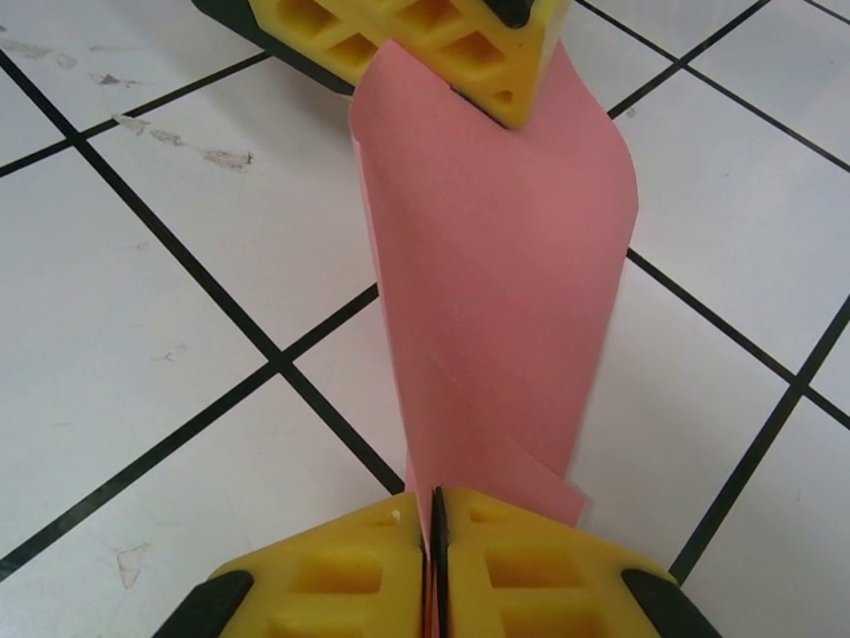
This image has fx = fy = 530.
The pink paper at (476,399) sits 4 centimetres from the gripper's fingertips.
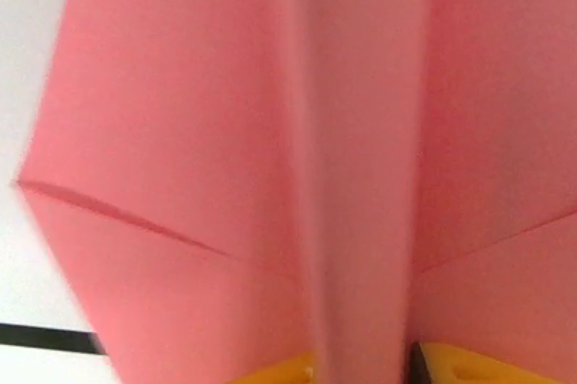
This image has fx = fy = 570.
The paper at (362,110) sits 4 centimetres from the gripper's fingertips.
